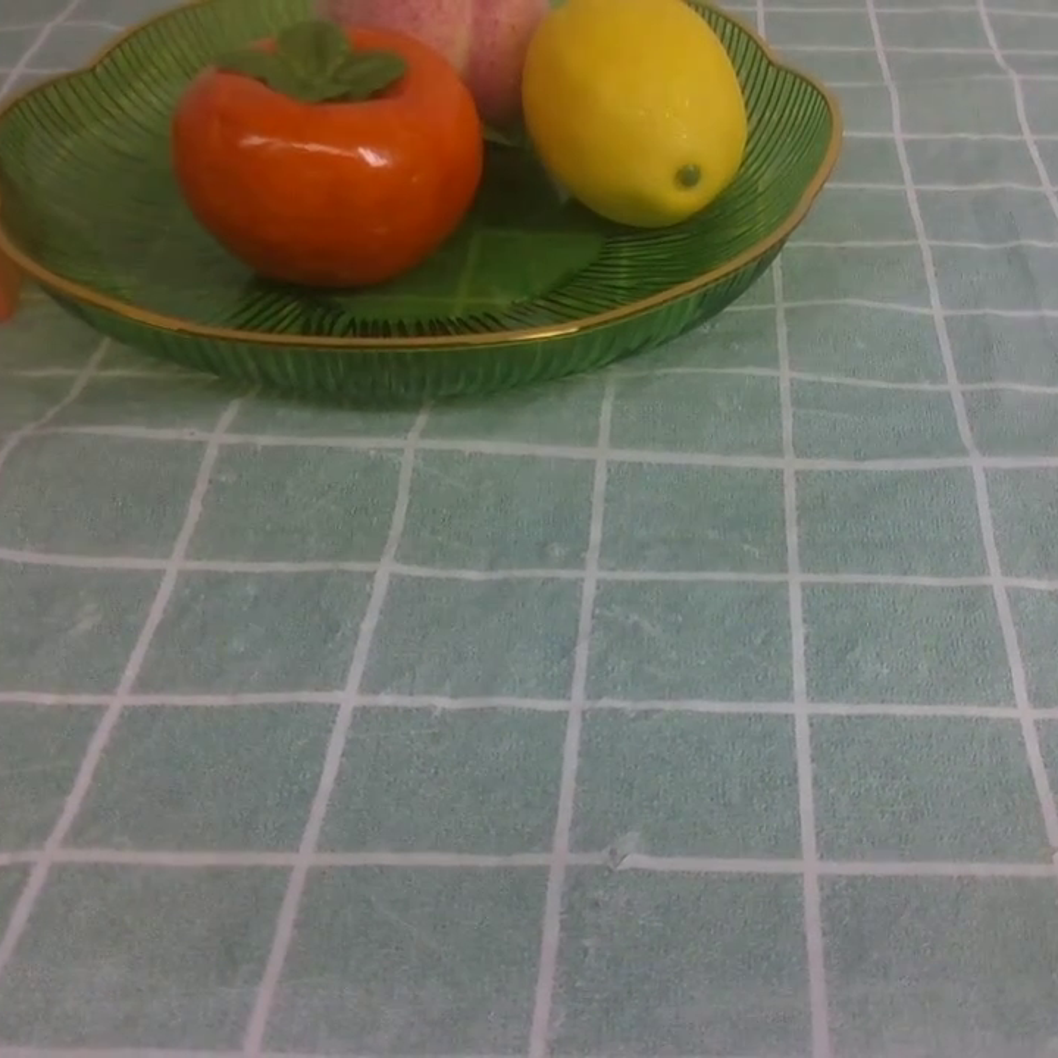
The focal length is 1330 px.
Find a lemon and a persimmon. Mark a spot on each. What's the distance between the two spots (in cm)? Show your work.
Lemon: pixel (631, 78), depth ≈ 38.6 cm
Persimmon: pixel (324, 127), depth ≈ 35.8 cm
Gap in the image plane ≈ 8.4 cm
Depth gap = 38.6 − 35.8 = 2.8 cm
Distance = √(gap in the image plane² + depth gap²) = √(8.4² + 2.8²) = 8.9 cm
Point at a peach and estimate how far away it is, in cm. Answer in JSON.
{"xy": [487, 60], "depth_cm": 42.4}
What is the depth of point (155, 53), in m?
0.445
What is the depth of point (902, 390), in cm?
36.9
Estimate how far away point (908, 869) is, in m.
0.255
